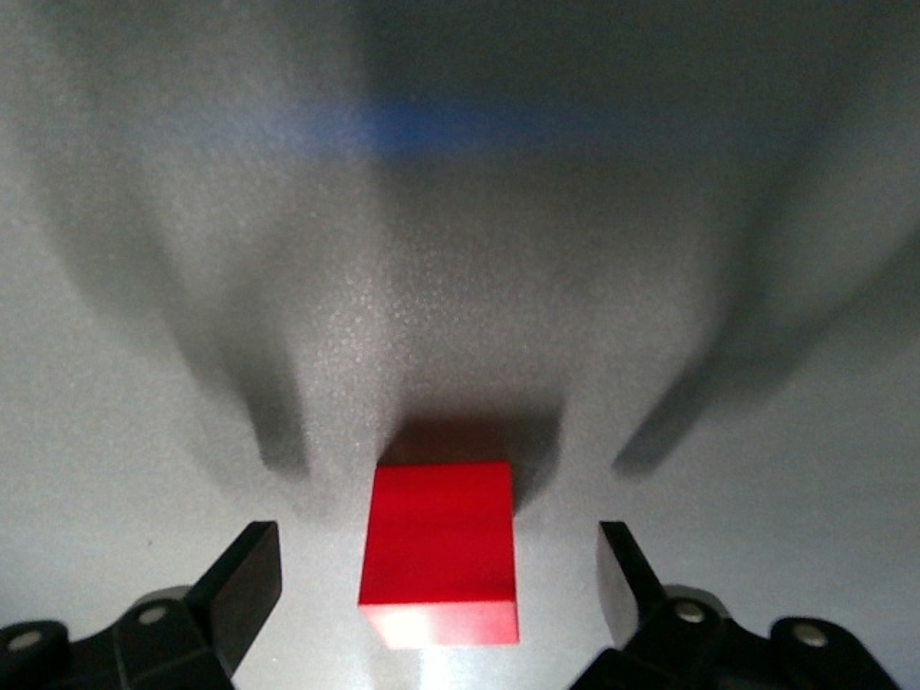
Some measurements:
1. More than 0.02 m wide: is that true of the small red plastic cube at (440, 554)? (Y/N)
Y.
